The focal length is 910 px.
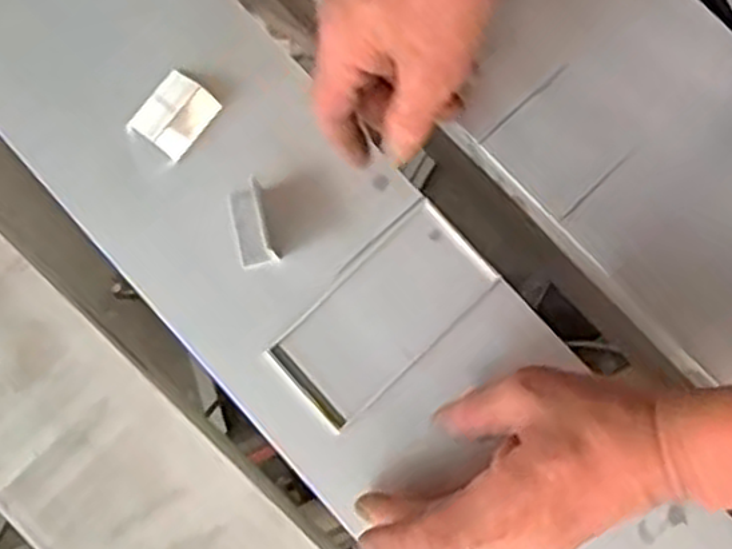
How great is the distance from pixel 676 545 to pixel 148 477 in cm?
31.3

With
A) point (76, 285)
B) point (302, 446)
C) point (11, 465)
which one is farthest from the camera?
point (76, 285)

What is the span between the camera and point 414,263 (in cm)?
49.9

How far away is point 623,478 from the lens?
0.39 meters

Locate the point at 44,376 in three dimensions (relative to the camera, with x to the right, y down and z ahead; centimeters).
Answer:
(-20.4, 6.4, 58.7)

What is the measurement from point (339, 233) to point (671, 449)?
212mm

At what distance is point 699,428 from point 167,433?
0.33 meters

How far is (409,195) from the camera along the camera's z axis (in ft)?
1.64

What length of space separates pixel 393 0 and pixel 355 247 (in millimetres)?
145

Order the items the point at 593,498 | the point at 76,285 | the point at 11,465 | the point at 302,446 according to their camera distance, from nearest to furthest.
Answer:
the point at 593,498
the point at 302,446
the point at 11,465
the point at 76,285

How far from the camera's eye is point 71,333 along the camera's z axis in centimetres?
58.4

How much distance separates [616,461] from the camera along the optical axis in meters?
0.38

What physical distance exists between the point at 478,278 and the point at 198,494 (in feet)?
0.73

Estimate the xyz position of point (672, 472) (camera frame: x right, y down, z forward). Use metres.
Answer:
(0.128, 0.083, 0.380)

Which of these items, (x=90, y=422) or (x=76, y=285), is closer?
(x=90, y=422)

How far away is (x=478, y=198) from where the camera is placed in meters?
0.87

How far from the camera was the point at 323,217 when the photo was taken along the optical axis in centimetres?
50.5

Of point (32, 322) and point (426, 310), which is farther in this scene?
point (32, 322)

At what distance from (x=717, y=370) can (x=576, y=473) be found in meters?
0.15

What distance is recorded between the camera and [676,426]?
0.38 metres

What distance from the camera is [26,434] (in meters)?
0.58

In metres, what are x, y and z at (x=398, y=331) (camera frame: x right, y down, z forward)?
(0.018, 0.031, 0.497)

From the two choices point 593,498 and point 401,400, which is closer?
point 593,498
